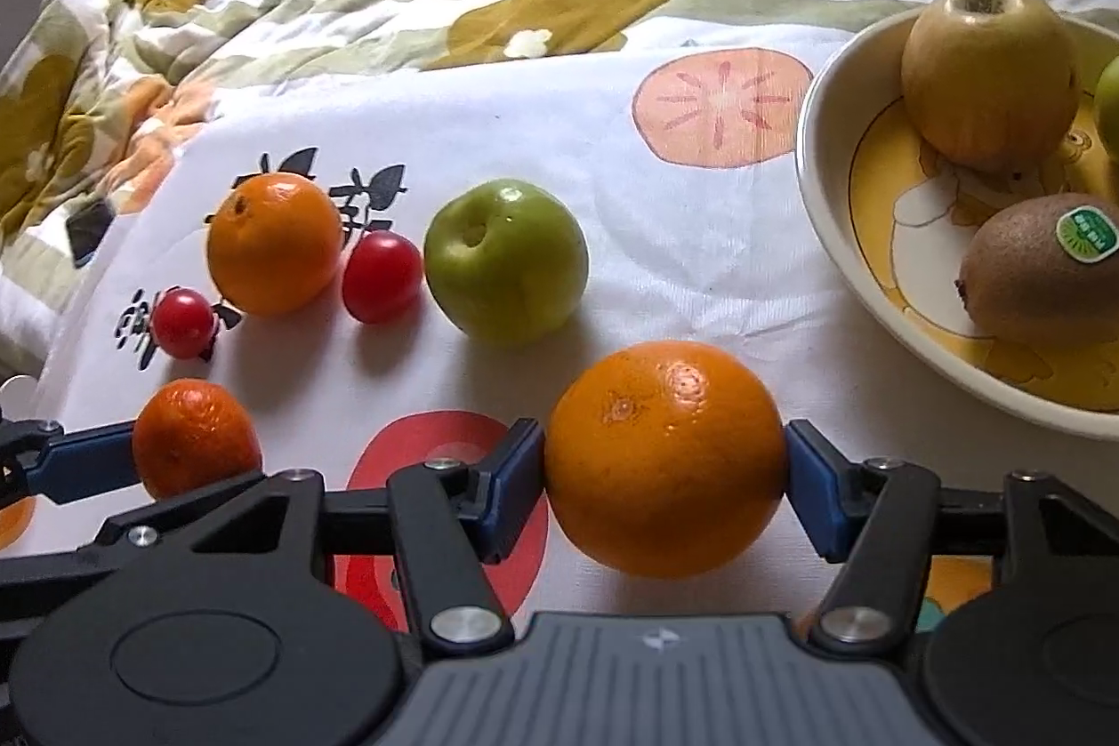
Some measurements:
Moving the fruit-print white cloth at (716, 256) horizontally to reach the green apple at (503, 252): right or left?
left
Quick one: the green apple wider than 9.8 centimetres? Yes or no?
no
